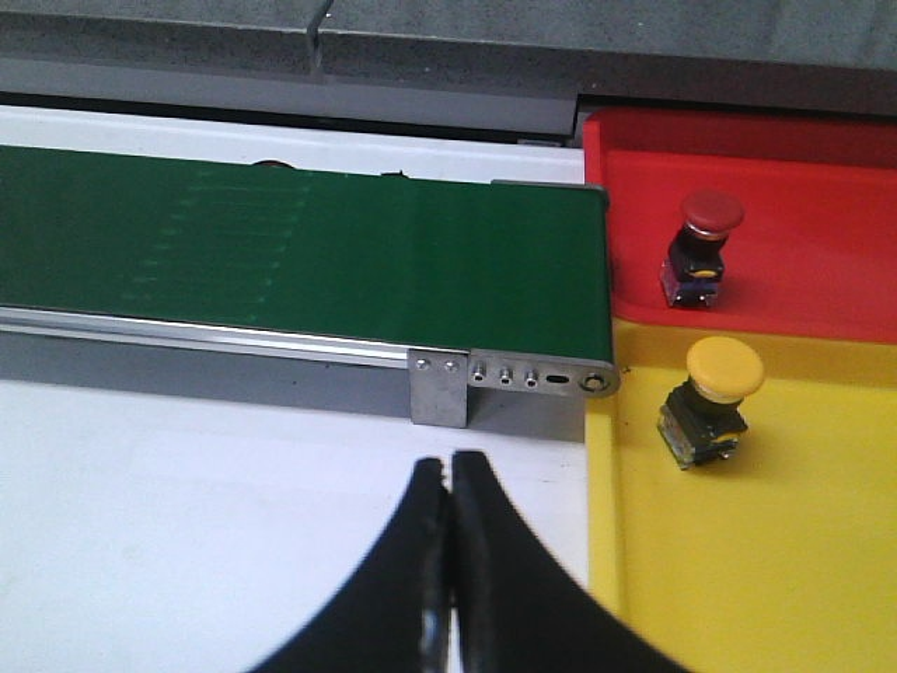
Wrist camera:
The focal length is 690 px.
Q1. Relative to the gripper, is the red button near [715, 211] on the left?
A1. no

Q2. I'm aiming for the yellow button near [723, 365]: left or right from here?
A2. right

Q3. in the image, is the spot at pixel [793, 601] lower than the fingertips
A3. yes

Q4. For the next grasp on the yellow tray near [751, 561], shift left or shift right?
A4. right

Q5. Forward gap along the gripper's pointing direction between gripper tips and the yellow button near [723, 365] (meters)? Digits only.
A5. 0.223

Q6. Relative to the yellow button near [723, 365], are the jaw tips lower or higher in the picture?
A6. lower

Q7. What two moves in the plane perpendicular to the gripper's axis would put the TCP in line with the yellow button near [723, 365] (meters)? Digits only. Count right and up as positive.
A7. [0.136, -0.073]

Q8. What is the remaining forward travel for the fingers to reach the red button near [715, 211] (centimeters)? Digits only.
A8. 33.0

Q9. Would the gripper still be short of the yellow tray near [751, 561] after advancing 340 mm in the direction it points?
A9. no

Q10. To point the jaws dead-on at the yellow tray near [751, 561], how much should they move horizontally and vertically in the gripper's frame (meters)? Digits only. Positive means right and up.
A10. [0.154, -0.171]

